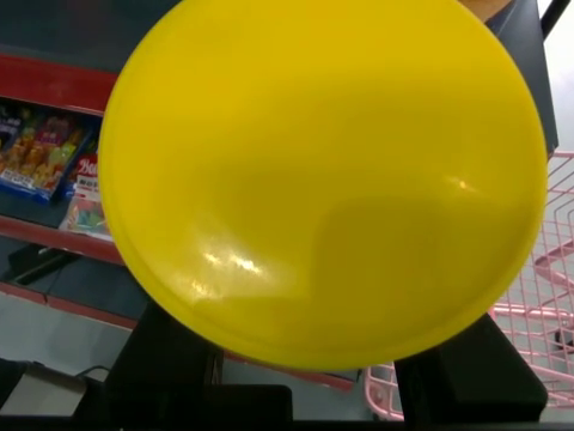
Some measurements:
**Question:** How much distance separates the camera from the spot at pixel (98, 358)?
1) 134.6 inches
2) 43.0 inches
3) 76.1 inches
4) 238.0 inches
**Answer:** 2

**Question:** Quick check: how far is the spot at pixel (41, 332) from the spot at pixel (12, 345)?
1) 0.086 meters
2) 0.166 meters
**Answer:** 1

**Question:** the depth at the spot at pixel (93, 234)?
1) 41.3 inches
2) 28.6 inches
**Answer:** 2

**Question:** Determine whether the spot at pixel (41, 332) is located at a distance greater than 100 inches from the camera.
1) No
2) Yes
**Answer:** 1

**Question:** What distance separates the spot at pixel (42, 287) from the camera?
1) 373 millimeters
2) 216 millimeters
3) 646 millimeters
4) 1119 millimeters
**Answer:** 4

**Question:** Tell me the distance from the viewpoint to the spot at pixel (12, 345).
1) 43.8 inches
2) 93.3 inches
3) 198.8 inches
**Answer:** 1

